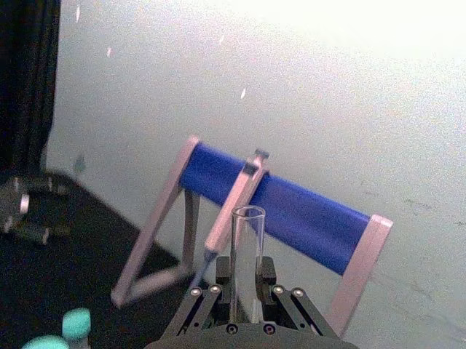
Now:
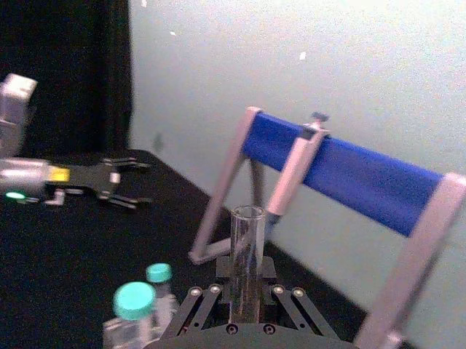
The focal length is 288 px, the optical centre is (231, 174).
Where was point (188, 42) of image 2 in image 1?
[124, 63]
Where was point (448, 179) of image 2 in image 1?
[374, 220]
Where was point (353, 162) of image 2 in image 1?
[291, 200]
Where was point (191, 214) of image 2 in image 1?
[115, 247]
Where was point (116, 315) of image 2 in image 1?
out of view
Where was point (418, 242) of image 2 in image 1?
[350, 278]
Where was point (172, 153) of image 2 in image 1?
[95, 177]
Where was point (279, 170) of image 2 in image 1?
[220, 204]
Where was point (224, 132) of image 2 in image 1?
[157, 160]
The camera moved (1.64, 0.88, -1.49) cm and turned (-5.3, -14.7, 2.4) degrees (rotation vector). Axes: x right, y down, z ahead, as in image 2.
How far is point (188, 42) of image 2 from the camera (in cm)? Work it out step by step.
Same point in image 1: (124, 63)
Lens distortion: small
With the camera's turn undone = (124, 63) rotated by (5.3, 14.7, -2.4) degrees = (195, 42)
Disparity in x = 195 − 188 = 7 px, too small to triangulate
Estimated depth ≈ 72.4 cm
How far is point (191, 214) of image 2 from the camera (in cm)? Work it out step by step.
Same point in image 1: (115, 247)
Lens distortion: small
With the camera's turn undone = (115, 247) rotated by (5.3, 14.7, -2.4) degrees = (198, 218)
Disparity in x = 198 − 191 = 7 px, too small to triangulate
Estimated depth ≈ 64.7 cm
